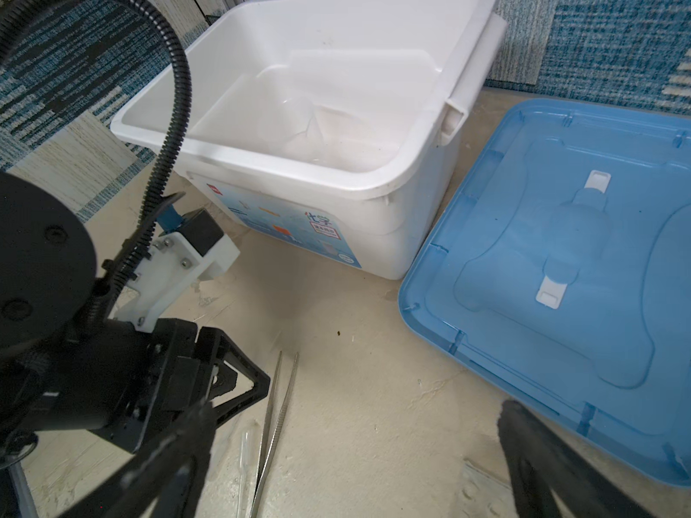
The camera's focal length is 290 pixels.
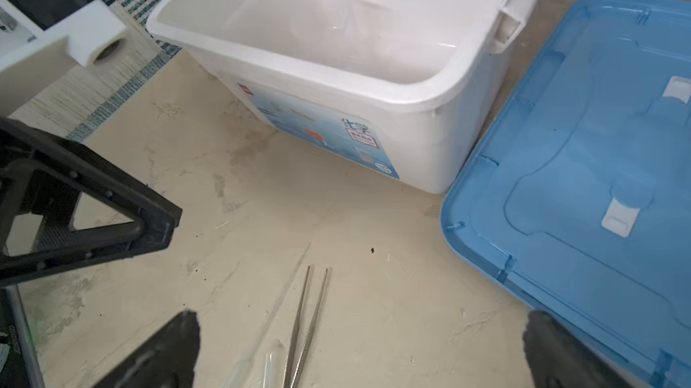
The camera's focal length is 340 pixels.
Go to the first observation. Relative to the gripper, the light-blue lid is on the right.
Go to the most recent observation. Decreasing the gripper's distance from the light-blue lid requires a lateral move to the right.
